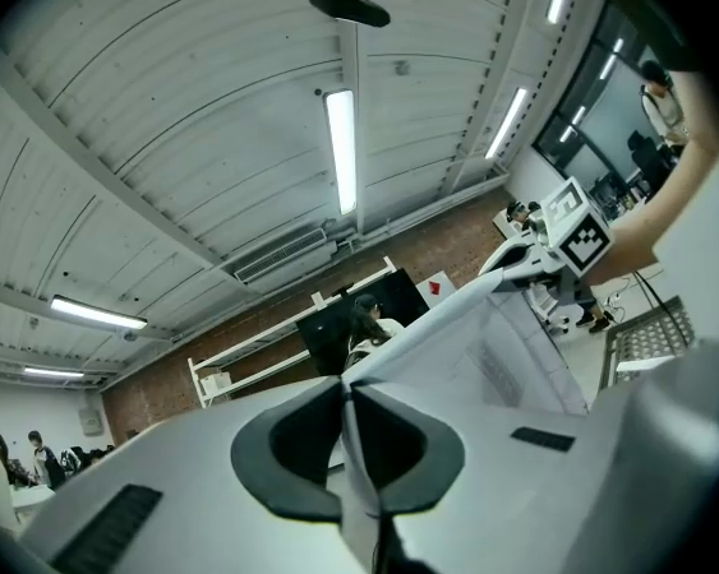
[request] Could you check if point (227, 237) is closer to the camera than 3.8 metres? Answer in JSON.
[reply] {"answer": true}
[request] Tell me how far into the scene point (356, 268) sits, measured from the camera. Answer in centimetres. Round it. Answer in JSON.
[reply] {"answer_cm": 303}
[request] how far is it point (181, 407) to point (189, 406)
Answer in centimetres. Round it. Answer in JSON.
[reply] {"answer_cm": 21}
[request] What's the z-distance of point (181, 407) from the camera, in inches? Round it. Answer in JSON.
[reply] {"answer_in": 87}
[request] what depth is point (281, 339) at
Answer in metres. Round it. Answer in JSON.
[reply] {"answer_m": 2.65}
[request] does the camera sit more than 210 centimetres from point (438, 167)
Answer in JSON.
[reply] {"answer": true}
